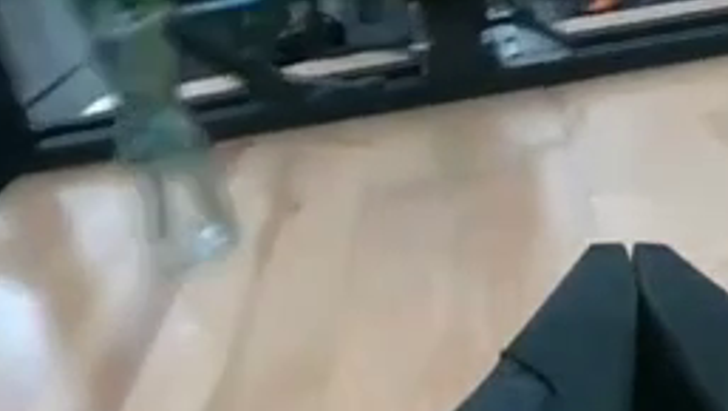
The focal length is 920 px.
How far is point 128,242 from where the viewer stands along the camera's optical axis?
61.7cm

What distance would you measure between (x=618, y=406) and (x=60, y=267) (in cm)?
57.4

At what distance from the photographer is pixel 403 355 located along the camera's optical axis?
1.409 ft

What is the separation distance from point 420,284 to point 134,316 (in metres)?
0.156

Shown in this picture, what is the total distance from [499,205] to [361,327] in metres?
0.128

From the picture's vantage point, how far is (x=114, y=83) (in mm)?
539

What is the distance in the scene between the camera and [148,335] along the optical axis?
50.4cm

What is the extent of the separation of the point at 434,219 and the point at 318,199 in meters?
0.096

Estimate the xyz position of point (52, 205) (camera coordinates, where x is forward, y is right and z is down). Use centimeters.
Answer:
(70.4, -21.5, -0.3)

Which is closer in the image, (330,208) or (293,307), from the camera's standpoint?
(293,307)

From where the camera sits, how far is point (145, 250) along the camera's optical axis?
1.960ft

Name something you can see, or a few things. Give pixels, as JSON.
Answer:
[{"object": "clear glass vase", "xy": [171, 182]}]

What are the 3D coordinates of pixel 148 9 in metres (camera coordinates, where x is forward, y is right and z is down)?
(0.527, -0.116, -0.109)

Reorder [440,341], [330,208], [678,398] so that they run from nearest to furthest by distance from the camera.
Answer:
1. [678,398]
2. [440,341]
3. [330,208]

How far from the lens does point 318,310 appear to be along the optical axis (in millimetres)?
485

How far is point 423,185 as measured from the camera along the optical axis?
0.596 m

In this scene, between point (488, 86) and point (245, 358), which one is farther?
point (488, 86)

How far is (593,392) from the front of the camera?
67 mm
